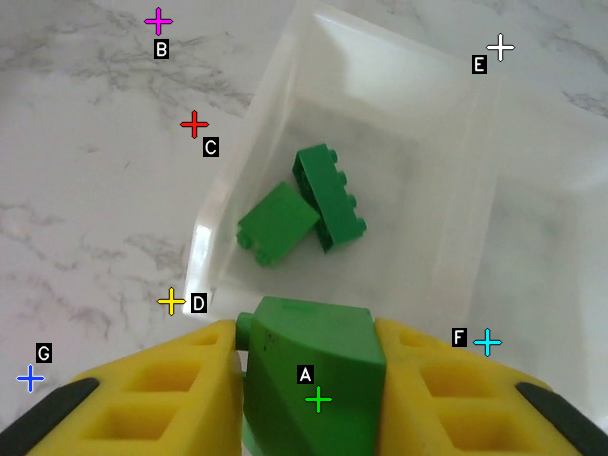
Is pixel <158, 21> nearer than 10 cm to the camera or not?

No.

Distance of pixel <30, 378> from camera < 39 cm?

Yes.

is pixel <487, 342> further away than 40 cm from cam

No.

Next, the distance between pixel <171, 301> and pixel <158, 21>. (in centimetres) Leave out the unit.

20.8

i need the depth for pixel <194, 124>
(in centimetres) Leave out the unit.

26.1

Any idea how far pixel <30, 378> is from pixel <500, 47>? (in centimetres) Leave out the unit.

41.8

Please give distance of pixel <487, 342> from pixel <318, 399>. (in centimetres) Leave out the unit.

21.8

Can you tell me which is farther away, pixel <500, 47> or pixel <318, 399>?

pixel <500, 47>

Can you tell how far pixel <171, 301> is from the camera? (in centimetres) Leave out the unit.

23.1

